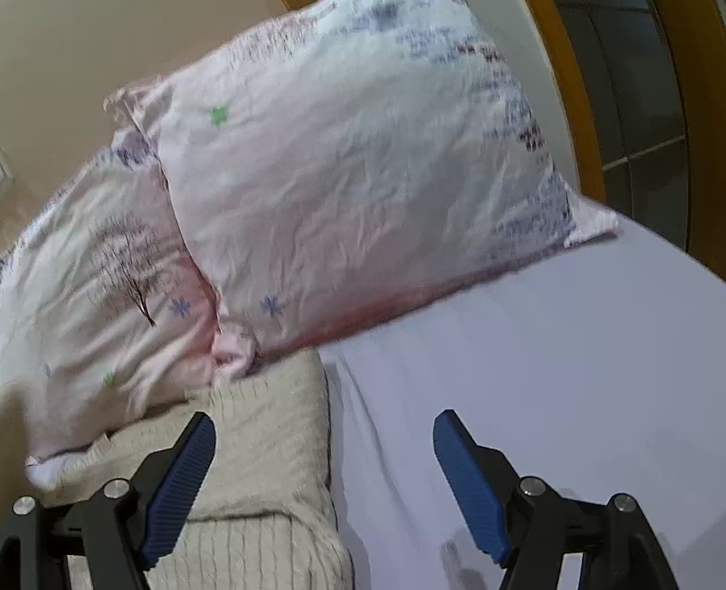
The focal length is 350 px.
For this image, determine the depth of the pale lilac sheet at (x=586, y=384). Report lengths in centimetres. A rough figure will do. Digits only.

22

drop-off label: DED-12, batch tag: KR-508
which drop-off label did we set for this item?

The drop-off label is DED-12.

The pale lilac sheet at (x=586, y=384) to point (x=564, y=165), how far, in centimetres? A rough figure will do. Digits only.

47

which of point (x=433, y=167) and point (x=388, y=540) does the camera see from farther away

point (x=433, y=167)

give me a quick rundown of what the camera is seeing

It's a bed with a pale sheet and two patterned pillows at the back, plus a ribbed beige cloth folded in front of them. A wooden frame with dark panels shows at the upper right, and black gripper fingers with blue pads reach in from the bottom.

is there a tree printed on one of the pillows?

Yes, the pillow on the left has a bare tree printed on it.

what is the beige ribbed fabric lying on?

the bed sheet

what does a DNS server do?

It translates domain names into IP addresses so computers can find each other.

